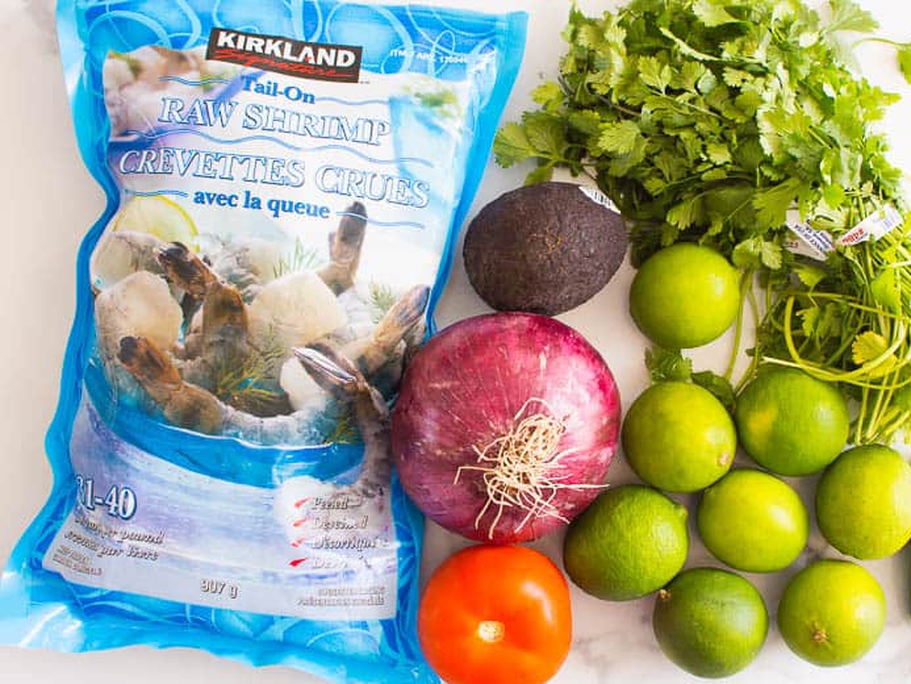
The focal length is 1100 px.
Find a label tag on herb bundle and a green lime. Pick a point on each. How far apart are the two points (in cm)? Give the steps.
Label tag on herb bundle: at (873, 226), depth ≈ 54.6 cm
Green lime: at (626, 543), depth ≈ 54.1 cm
Gap across the image ≈ 19.9 cm
Depth gap = 54.6 - 54.1 = 0.5 cm
Total distance = √(gap across the image² + depth gap²) = √(19.9² + 0.5²) = 19.9 cm
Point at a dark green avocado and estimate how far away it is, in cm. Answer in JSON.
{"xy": [543, 249], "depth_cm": 53.7}
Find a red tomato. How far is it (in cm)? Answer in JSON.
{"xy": [496, 620], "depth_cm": 52.4}
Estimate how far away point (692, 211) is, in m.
0.572
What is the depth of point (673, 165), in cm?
56.4
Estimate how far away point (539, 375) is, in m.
0.516
